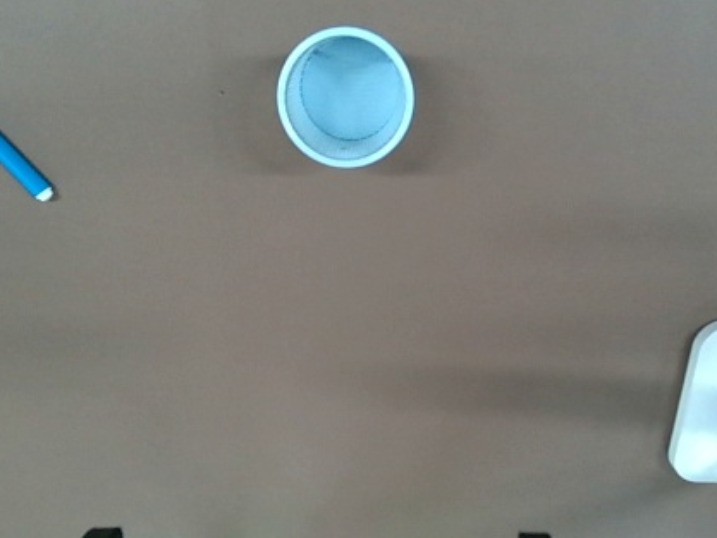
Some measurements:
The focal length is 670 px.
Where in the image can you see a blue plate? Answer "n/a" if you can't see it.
n/a
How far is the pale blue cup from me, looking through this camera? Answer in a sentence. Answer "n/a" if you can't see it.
The depth of the pale blue cup is 53.2 cm.
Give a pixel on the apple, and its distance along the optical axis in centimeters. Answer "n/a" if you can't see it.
n/a
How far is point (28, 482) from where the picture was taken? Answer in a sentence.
The z-distance from the camera to point (28, 482) is 66.3 cm.
